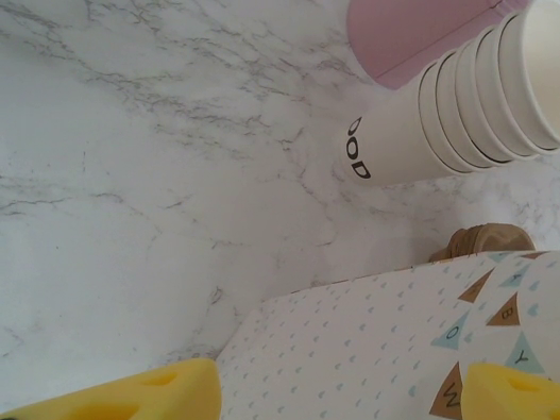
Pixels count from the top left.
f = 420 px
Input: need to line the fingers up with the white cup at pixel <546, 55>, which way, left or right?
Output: right
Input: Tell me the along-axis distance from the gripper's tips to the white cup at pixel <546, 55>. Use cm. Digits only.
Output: 18.9
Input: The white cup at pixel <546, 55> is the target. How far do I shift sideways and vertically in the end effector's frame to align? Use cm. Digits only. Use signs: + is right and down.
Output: (11.2, -5.7)
